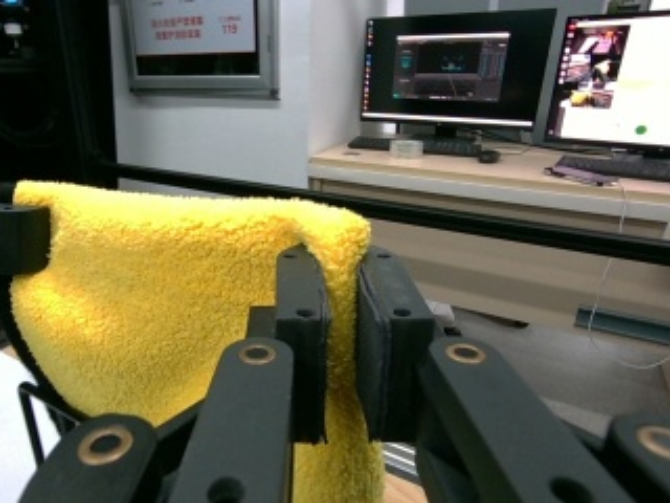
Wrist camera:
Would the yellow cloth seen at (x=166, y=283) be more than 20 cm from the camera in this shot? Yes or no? no
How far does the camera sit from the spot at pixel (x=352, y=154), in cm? about 149.0 cm
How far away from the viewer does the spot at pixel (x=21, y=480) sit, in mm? about 431 mm
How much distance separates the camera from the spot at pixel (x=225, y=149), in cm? about 154.2 cm
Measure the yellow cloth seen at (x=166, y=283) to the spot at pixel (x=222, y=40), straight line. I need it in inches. about 58.2 in
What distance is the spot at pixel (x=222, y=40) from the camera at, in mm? about 1408 mm
